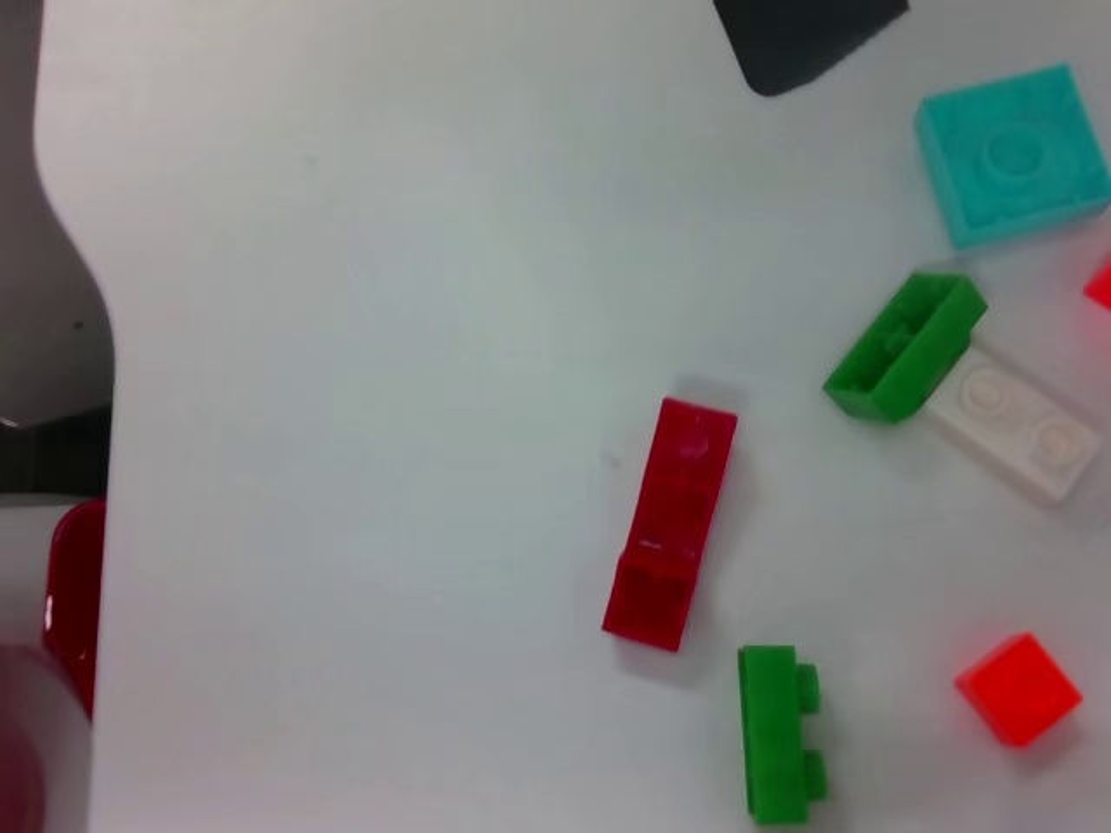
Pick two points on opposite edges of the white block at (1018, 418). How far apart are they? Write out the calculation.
Actual span ≈ 1.8 cm
Endpoints: (988, 462), (1041, 388)
Span in pixels = √((1041 − 988)² + (462 − 388)²) = 91 px
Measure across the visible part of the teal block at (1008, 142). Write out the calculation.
Actual span ≈ 3.3 cm
Endpoints: (991, 82), (1034, 230)
Span in pixels = √((1034 − 991)² + (230 − 82)²) = 154 px
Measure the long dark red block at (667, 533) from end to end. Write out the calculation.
Actual span ≈ 4.9 cm
Endpoints: (639, 642), (701, 407)
Span in pixels = √((701 − 639)² + (642 − 407)²) = 243 px
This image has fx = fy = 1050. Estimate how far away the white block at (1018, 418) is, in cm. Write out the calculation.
Depth = focal length × actual span / span in pixels = 1050 × 1.8 / 91 = 20.8 cm
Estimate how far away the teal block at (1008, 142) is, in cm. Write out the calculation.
Depth = focal length × actual span / span in pixels = 1050 × 3.3 / 154 = 22.5 cm
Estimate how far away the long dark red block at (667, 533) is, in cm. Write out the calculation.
Depth = focal length × actual span / span in pixels = 1050 × 4.9 / 243 = 21.2 cm
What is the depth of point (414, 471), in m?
0.226
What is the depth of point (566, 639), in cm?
21.5
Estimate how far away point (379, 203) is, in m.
0.242
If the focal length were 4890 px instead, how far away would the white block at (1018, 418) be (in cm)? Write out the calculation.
Depth = focal length × actual span / span in pixels = 4890 × 1.8 / 91 = 96.7 cm
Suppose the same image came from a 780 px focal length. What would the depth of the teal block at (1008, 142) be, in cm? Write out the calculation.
Depth = focal length × actual span / span in pixels = 780 × 3.3 / 154 = 16.7 cm
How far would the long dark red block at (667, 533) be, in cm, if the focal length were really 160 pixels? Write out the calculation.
Depth = focal length × actual span / span in pixels = 160 × 4.9 / 243 = 3.2 cm
